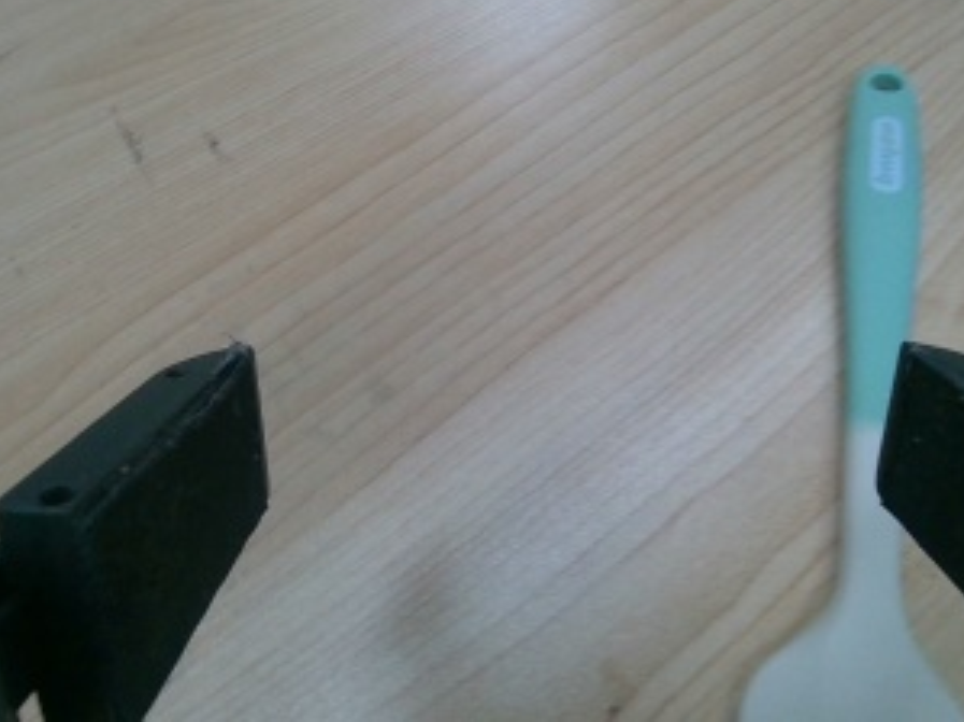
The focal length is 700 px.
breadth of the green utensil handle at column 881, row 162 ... 1.5 centimeters
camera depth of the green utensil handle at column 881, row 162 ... 16.3 centimeters
